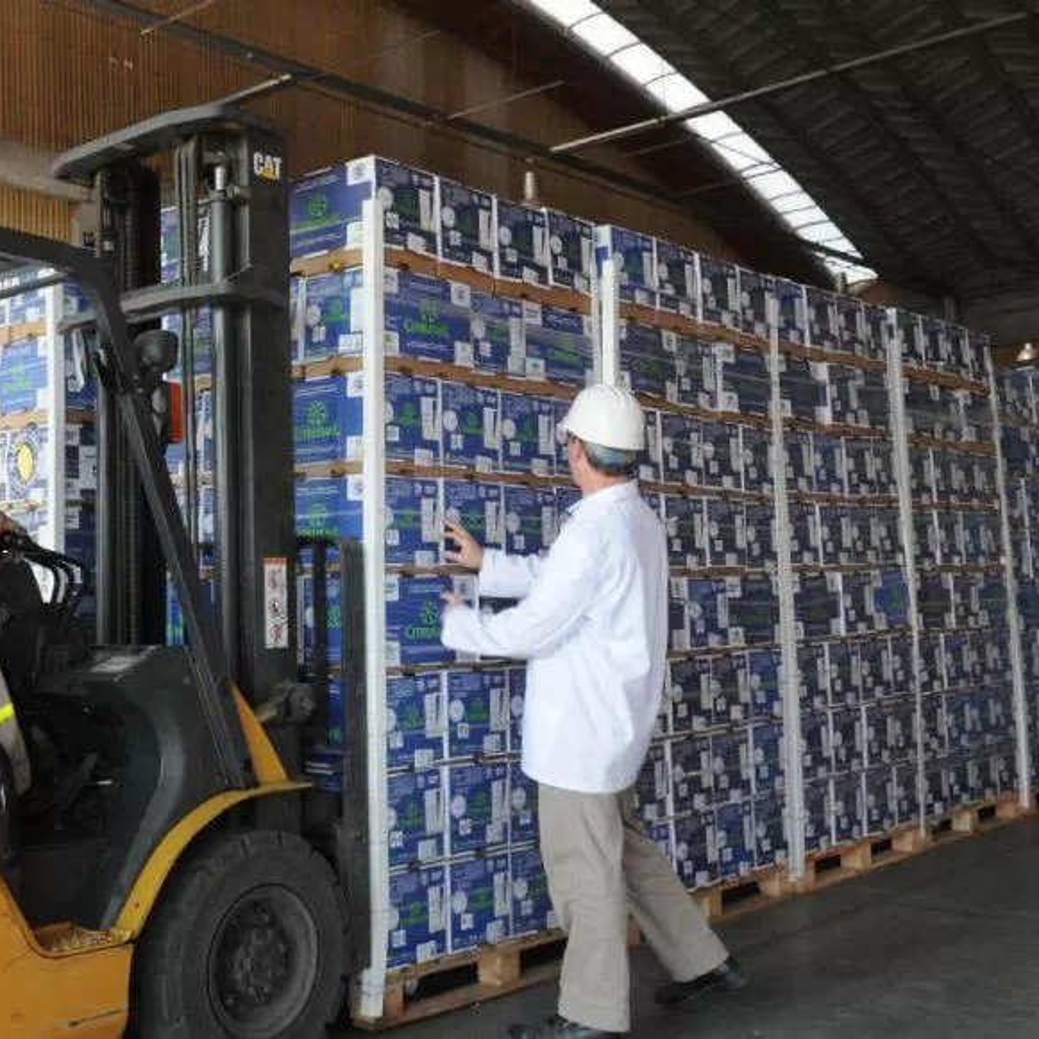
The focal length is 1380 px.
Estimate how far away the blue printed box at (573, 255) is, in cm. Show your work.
Edge pixels: (569, 214), (574, 290)
Real size: about 31.8 cm
Apparent size = sqrt((574 - 569)^2 + (290 - 214)^2) = 76 px
Distance from the camera = focal length * real size / apparent size = 1380 * 31.8 / 76 = 577.4 cm
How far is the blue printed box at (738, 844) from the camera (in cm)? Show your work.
Edge pixels: (731, 804), (737, 874)
Real size: about 33.2 cm
Apparent size = sqrt((737 - 731)^2 + (874 - 804)^2) = 70 px
Distance from the camera = focal length * real size / apparent size = 1380 * 33.2 / 70 = 654.5 cm
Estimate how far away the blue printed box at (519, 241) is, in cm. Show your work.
Edge pixels: (522, 203), (523, 281)
Real size: about 31.4 cm
Apparent size = sqrt((523 - 522)^2 + (281 - 203)^2) = 78 px
Distance from the camera = focal length * real size / apparent size = 1380 * 31.4 / 78 = 555.5 cm
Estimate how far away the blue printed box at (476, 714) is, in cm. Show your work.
Edge pixels: (480, 670), (480, 756)
Real size: about 32.4 cm
Apparent size = 756 - 670 = 86 px
Distance from the camera = focal length * real size / apparent size = 1380 * 32.4 / 86 = 519.9 cm
